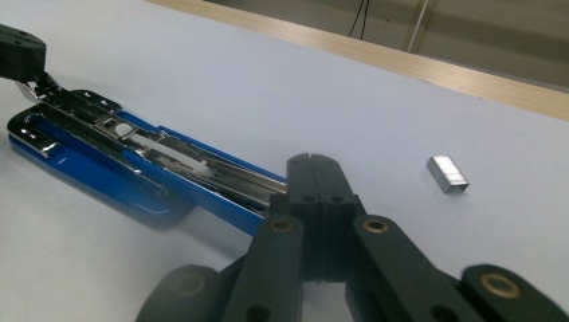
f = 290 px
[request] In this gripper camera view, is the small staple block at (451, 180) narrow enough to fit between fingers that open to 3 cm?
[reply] Yes.
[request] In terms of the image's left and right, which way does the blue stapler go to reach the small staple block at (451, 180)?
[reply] Right.
